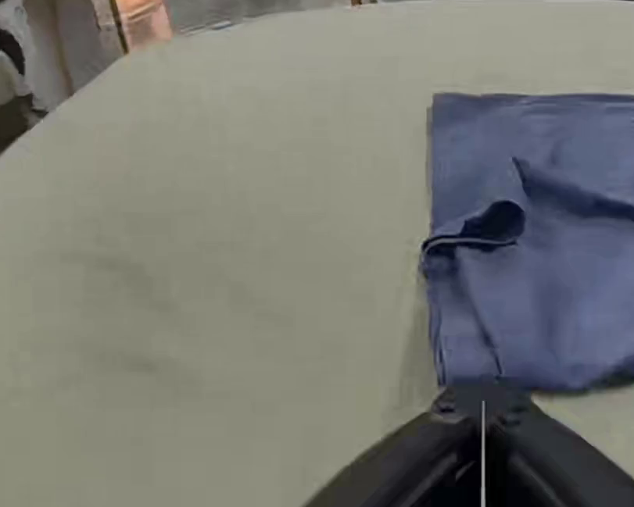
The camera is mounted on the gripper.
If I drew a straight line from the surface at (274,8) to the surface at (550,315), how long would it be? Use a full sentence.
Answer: The 3D distance between the surface at (274,8) and the surface at (550,315) comes to 4.041 metres.
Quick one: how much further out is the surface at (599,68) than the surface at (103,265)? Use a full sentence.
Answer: The additional distance from the camera to the surface at (599,68), beyond the surface at (103,265), is 0.063 metres.
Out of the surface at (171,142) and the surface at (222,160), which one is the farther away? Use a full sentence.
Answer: Between the surface at (171,142) and the surface at (222,160), the greater distance from the camera belongs to the surface at (171,142).
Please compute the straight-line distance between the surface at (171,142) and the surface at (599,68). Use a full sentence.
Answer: The straight-line distance between the surface at (171,142) and the surface at (599,68) is 0.537 metres.
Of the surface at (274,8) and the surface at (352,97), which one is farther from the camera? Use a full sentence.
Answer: Out of the surface at (352,97) and the surface at (274,8), the one further from the camera is the surface at (274,8).
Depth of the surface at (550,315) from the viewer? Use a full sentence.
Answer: In this image, the depth of the surface at (550,315) is roughly 0.214 metres.
